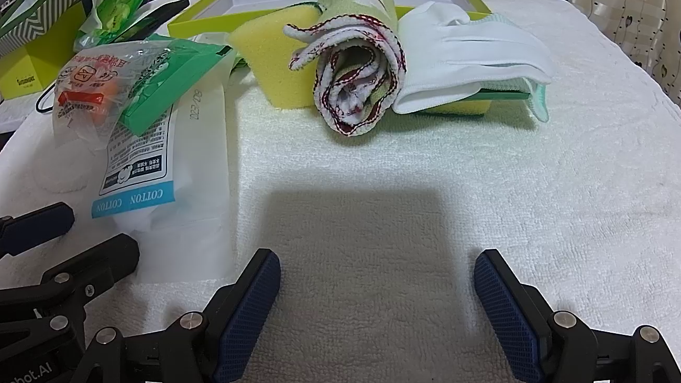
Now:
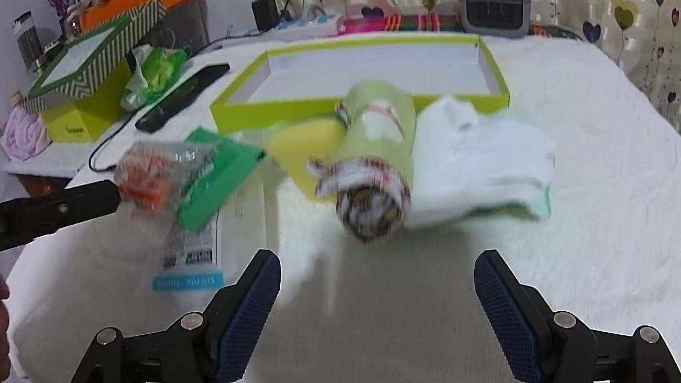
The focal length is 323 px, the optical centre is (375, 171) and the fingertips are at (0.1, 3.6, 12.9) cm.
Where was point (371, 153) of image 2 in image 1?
[363, 13]
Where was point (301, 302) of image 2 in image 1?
[270, 214]
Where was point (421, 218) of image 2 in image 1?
[414, 101]
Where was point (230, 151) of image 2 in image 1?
[188, 50]
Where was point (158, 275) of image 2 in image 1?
[98, 197]
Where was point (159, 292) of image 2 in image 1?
[99, 218]
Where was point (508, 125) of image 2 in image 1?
[500, 25]
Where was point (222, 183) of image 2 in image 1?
[177, 81]
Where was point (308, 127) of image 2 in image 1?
[281, 13]
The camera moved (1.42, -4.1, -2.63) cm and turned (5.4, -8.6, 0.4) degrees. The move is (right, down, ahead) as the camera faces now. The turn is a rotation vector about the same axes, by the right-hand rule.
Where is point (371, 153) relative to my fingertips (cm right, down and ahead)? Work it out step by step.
Same point in image 1: (363, 13)
Lens distortion: too large to triangulate
Estimated depth: about 14.4 cm
Right of the camera = (x - centre x) * depth / focal length = (371 - 375) * 14.4 / 323 = -0.2 cm
Down from the camera = (y - centre y) * depth / focal length = (153 - 171) * 14.4 / 323 = -0.8 cm
From the fingertips = (right, down, depth) - fingertips = (-0.2, -0.8, 14.4) - (0.1, 3.6, 12.9) = (-0.3, -4.4, 1.5) cm
Between the fingers? no
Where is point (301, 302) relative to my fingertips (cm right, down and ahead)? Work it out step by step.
Same point in image 1: (270, 214)
Lens distortion: too large to triangulate
Estimated depth: about 16.6 cm
Right of the camera: about -4.1 cm
Down from the camera: about 7.3 cm
From the fingertips = (right, down, depth) - fingertips = (-4.1, 7.3, 16.6) - (0.1, 3.6, 12.9) = (-4.2, 3.7, 3.7) cm
Between the fingers? no
